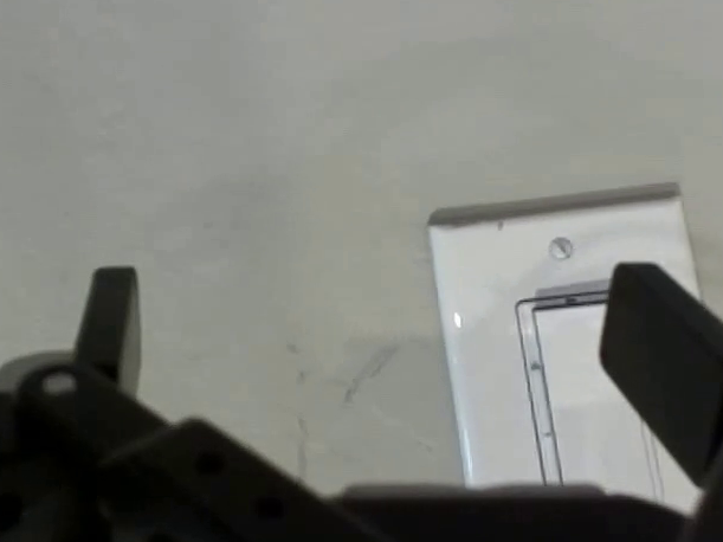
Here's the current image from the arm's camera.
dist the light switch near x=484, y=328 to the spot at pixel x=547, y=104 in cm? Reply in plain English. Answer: 8.0 centimetres or so.
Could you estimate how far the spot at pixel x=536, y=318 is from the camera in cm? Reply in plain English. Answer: Around 28.9 centimetres.
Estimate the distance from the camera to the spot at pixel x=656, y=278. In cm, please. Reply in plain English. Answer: About 16.0 centimetres from the camera.
